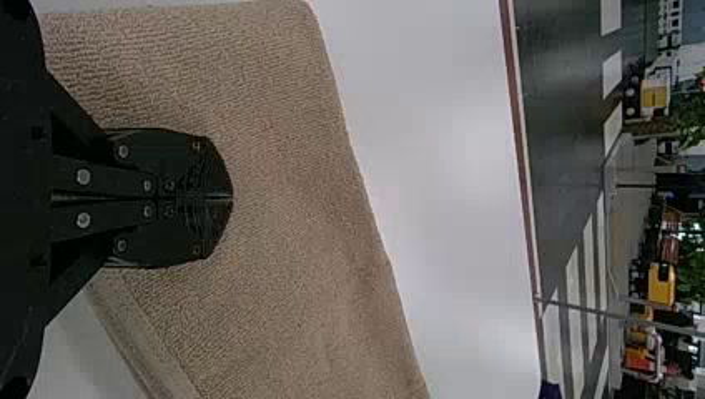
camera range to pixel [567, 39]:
406.7 centimeters
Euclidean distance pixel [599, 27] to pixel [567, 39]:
184.0 centimeters
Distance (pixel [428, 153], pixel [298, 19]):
19.3 centimeters
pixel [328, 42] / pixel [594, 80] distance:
616.0 centimeters
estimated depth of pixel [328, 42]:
28.0 centimeters
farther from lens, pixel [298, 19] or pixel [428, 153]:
pixel [428, 153]
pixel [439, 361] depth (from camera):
42.5 centimeters
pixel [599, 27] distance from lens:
527.1 centimeters
